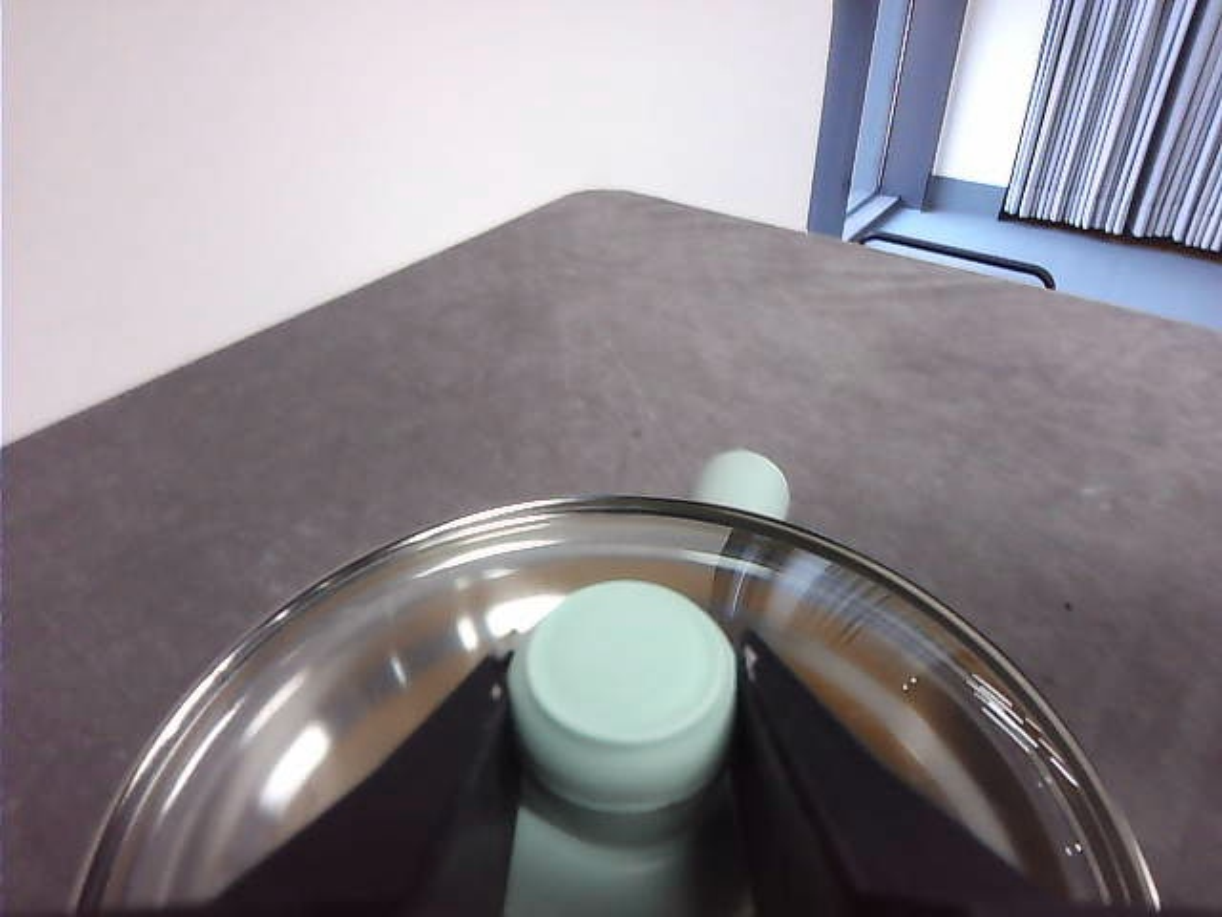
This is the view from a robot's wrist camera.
Estimate the distance from the camera to the lid at pixel [319, 692]. No need to be exact. Tell me briefly.
=> It's about 16 centimeters away.
Estimate the distance from the camera to the mint-green knob at pixel [621, 682]. No need to be exact. Tell me briefly.
=> It's about 11 centimeters away.
Judging by the image, how wide do you think the mint-green knob at pixel [621, 682] is? No need to be exact. Tell me briefly.
=> About 3 centimeters.
